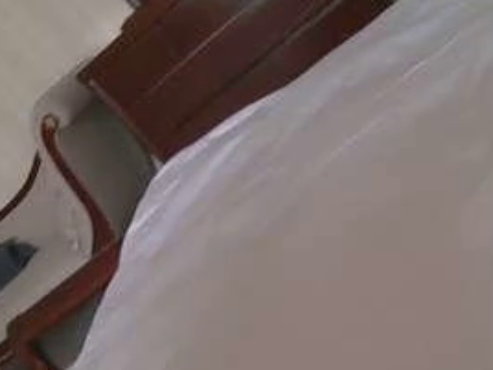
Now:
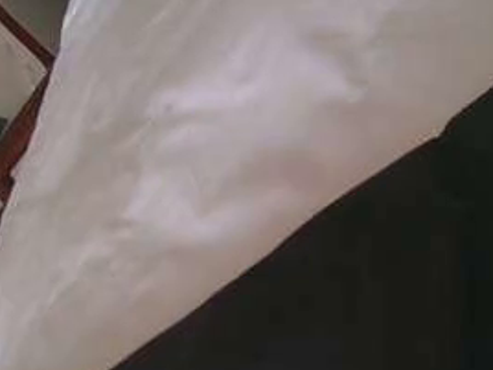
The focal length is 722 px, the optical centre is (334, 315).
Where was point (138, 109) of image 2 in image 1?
out of view
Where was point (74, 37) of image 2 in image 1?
[142, 256]
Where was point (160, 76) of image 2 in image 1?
out of view
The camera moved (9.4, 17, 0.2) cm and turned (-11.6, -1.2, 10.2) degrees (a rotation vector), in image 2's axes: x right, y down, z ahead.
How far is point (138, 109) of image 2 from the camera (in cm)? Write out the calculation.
In image 1: out of view, so can't triangulate
Estimated depth ≈ 58.9 cm
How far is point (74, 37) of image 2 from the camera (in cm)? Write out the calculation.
In image 1: (142, 256)
Lens distortion: small
Corrected for the turn = (142, 256) rotated by (11.6, 1.2, -10.2) degrees = (131, 141)
Parallax in y = 141 - 37 = 104 px
Pixels from centre = 141 - 315 = -174 px
Depth = (focal length * move down - pixels from centre * move ahead) / parallax = (722 * 17 - (-174) * 0.2) / 104 = (12274 - (-34.8)) / 104 = 12308.8 / 104 = 118.4 cm
